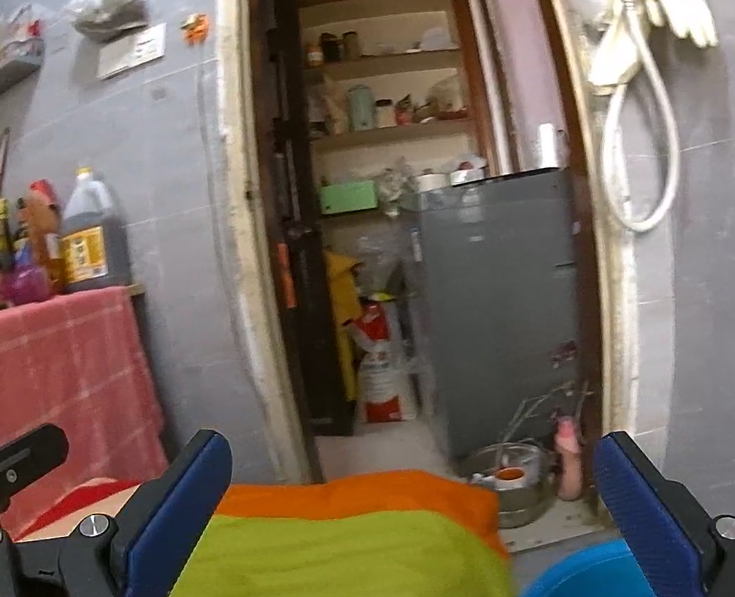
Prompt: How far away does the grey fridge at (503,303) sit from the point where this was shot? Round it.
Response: ~45 inches

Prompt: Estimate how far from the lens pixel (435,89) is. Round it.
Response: ~76 inches

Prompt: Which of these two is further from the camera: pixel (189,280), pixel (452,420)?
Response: pixel (452,420)

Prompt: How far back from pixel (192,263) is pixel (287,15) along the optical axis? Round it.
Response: ~28 inches

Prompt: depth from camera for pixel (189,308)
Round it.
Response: ~31 inches

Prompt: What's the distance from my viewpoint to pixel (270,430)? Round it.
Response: ~33 inches

